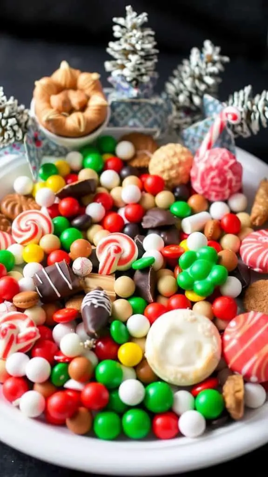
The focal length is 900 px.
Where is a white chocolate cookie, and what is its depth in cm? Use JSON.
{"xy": [183, 347], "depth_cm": 62.7}
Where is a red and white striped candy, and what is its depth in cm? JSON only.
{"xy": [31, 227], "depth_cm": 69.1}
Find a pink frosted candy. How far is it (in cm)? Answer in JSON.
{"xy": [216, 174], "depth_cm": 71.2}
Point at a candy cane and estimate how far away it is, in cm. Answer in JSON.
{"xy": [218, 127], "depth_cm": 73.0}
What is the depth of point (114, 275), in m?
0.676
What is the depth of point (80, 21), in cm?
88.4
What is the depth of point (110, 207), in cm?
72.4
